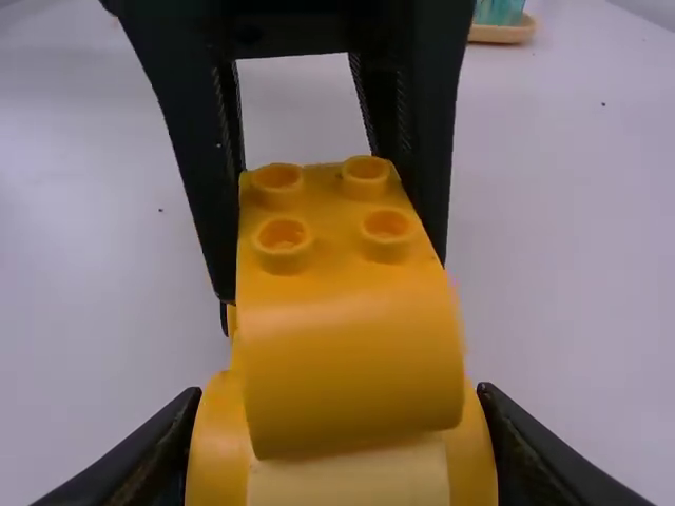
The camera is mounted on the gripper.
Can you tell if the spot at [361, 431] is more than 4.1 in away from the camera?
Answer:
no
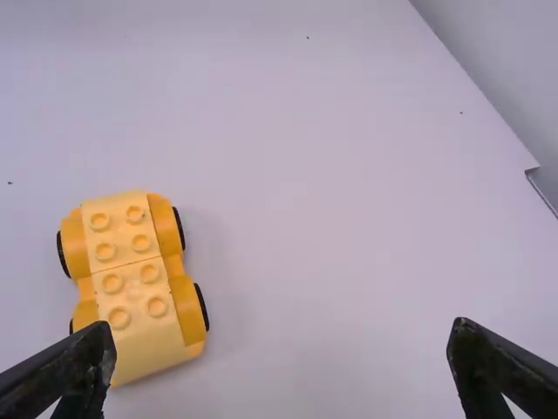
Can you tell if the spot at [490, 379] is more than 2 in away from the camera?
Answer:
yes
